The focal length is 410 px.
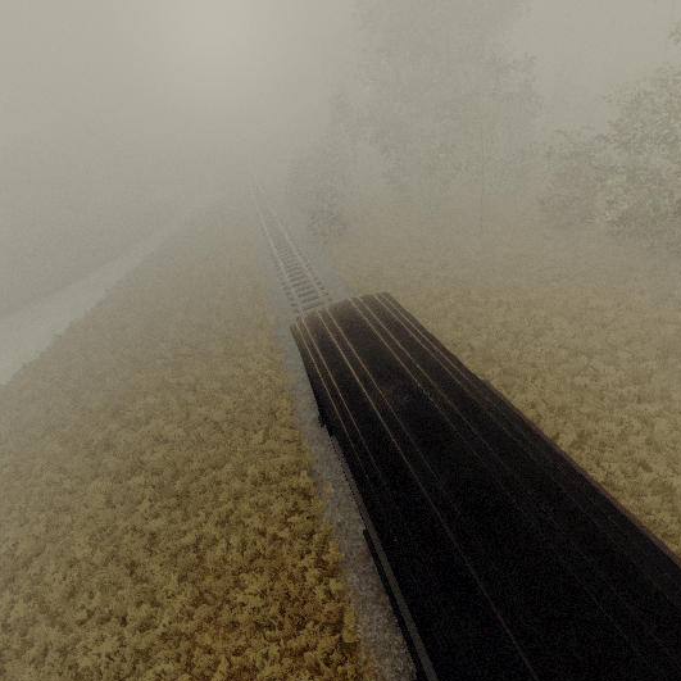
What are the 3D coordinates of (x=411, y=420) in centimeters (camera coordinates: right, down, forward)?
(142, 163, 843)

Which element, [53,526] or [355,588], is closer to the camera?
[355,588]

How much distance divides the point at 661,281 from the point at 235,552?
72.1 ft

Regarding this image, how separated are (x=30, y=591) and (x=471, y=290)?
2338cm

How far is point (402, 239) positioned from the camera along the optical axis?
32.4 meters

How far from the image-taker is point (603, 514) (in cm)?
626

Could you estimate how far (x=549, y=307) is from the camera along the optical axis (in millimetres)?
20469

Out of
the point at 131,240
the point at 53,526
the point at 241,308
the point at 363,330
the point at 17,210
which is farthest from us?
the point at 131,240

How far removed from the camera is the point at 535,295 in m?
21.3

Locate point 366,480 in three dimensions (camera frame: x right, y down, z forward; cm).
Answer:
(46, 262, 766)

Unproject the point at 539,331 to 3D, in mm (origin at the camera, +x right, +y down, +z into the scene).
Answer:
(8891, -389, 19016)

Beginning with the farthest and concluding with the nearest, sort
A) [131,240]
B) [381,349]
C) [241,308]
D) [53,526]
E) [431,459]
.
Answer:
[131,240] > [241,308] > [53,526] > [381,349] > [431,459]

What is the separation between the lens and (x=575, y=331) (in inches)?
727

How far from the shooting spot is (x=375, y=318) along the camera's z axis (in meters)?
12.3

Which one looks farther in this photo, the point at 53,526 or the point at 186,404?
the point at 186,404

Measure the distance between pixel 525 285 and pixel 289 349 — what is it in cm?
1296

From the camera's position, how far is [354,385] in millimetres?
9881

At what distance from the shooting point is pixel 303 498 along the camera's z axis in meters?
14.0

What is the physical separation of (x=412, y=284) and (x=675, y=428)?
607 inches

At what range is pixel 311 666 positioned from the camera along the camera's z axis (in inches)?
396

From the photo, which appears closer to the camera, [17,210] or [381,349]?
[381,349]
